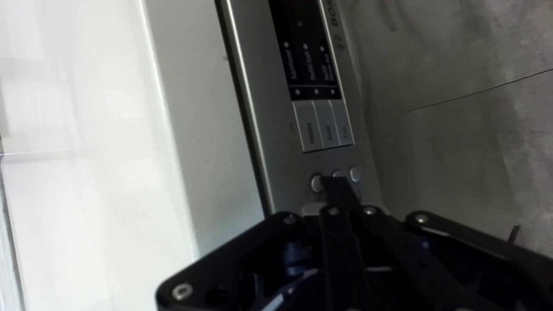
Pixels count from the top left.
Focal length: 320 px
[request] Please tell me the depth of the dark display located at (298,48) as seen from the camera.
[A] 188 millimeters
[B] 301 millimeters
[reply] A
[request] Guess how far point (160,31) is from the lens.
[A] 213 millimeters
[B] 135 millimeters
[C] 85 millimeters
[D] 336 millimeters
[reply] B
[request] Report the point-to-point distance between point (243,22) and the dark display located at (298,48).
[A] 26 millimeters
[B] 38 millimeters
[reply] B
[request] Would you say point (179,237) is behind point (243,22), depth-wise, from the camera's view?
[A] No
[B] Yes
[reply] A
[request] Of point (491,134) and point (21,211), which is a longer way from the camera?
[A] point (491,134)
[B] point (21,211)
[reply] A
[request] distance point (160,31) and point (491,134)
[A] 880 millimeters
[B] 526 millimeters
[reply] A
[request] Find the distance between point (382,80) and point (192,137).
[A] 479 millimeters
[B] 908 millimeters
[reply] B
